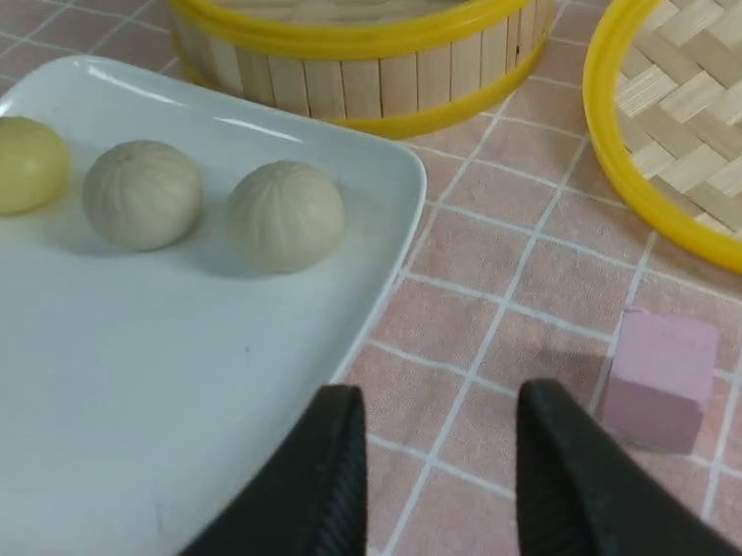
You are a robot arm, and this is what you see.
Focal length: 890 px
If a laser pointer's dot moved from the yellow bun to the pink cube at pixel 656,395 on a screen displaying this picture, would it travel left or right? -> right
Looking at this photo's reflection in a mirror, which side of the picture is the yellow bun on, right or left? -> right
Measuring in pixels up from the bottom edge of the photo, is the pink cube at pixel 656,395 at a greater height than the yellow bun? -> no
Turn this picture through a half turn: is the pink cube at pixel 656,395 then on the right or left of it? -> left
